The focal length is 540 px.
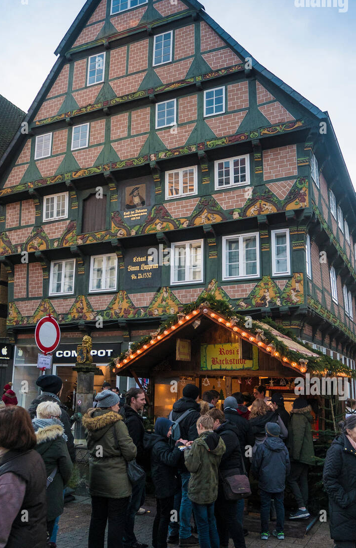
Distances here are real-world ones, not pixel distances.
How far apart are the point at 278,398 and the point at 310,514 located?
1818 millimetres

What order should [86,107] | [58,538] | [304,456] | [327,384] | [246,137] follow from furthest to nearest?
[86,107], [246,137], [327,384], [304,456], [58,538]

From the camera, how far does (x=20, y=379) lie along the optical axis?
2132 centimetres

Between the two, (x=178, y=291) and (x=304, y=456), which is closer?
(x=304, y=456)

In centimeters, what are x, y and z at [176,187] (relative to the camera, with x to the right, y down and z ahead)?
(-4, -295, 1854)

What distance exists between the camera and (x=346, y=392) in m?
17.0

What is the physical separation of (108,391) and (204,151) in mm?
13000

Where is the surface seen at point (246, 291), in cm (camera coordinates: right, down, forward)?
(210, 54, 1662)

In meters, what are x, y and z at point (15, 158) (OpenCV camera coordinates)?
(-6.66, -4.73, 22.29)

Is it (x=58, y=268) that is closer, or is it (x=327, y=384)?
(x=327, y=384)

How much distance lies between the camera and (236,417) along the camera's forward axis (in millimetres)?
6985

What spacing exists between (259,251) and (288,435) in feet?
29.2

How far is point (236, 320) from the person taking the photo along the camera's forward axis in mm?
9575

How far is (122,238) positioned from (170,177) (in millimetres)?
2678

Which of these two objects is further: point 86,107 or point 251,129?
point 86,107

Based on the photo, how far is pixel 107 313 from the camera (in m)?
19.0

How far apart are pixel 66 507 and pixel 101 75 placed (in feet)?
55.0

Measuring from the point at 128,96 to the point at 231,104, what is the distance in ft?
13.6

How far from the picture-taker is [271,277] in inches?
643

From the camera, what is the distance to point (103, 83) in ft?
68.0

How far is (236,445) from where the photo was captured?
6280 mm

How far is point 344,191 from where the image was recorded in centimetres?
2223

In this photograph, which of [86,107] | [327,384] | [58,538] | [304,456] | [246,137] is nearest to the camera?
[58,538]
